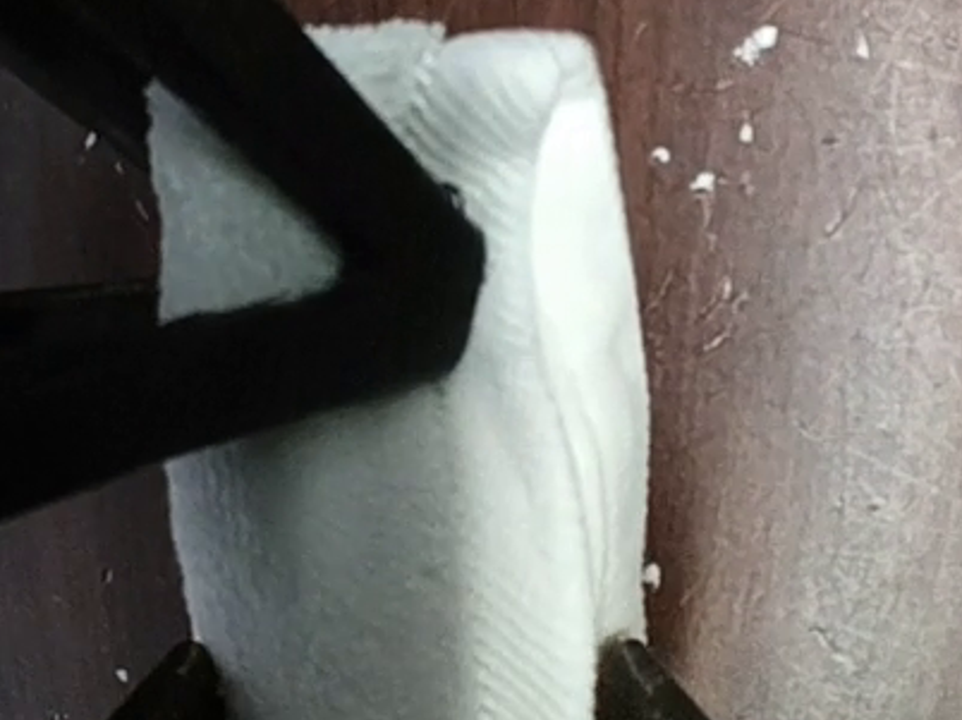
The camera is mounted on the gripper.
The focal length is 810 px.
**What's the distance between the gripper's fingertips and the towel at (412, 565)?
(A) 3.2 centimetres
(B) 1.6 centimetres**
A

